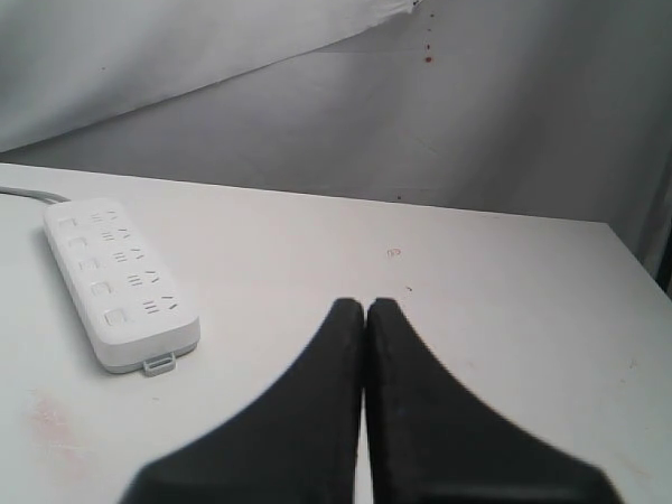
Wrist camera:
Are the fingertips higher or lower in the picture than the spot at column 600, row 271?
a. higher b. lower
b.
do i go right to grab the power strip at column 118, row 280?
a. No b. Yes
a.
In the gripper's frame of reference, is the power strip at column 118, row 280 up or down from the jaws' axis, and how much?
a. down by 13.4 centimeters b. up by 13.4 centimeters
a.
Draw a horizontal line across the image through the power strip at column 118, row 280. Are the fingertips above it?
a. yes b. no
b.
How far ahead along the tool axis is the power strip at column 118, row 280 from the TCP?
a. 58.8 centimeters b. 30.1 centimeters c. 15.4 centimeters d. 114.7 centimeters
b.
